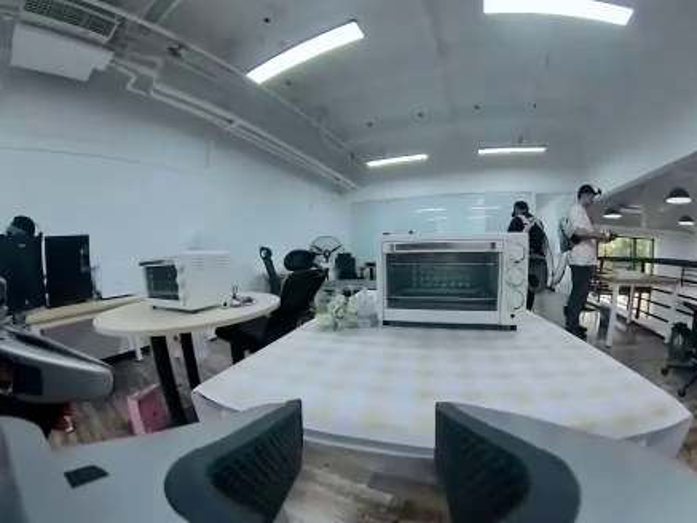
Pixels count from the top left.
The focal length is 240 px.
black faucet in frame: no
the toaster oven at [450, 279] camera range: 70 centimeters
